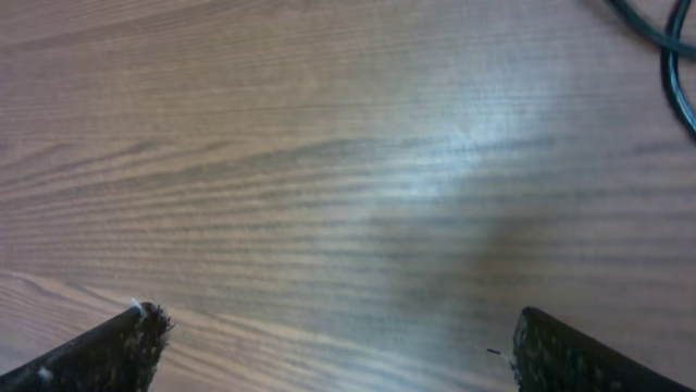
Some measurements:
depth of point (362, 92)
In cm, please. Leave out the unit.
20.3
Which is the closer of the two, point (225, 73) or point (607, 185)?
point (607, 185)
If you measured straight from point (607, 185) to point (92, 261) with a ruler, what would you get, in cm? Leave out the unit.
35.9
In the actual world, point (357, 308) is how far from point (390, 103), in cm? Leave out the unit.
12.0
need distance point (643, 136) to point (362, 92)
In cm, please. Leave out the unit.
13.6
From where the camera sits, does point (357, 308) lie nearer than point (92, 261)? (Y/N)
Y.
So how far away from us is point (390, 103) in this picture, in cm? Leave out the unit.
19.8
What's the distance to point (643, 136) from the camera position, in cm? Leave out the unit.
15.7
